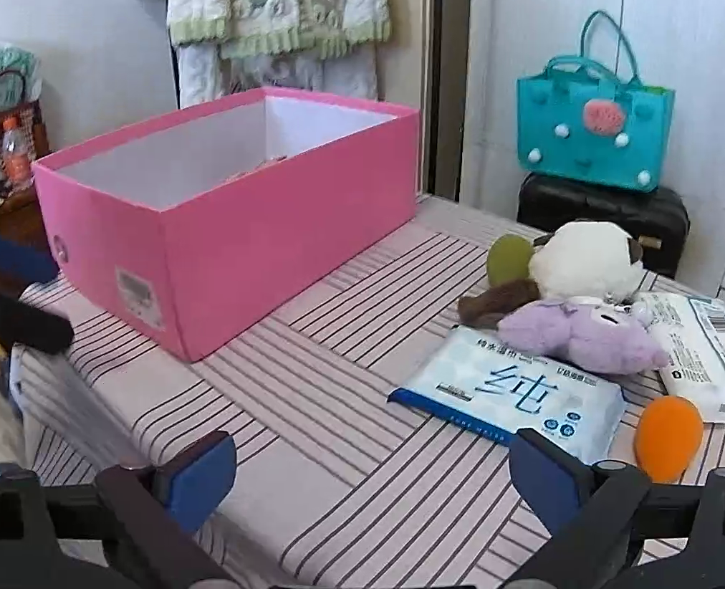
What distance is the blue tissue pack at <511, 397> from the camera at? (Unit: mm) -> 296 mm.
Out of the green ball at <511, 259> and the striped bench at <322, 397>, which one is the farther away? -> The green ball.
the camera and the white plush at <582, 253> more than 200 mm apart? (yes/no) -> Yes.
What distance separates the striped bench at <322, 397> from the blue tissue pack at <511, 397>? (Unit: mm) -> 112 mm.
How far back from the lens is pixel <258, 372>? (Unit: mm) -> 335 mm.
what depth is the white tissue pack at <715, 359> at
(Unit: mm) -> 310 mm.
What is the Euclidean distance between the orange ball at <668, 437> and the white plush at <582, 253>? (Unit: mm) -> 147 mm.
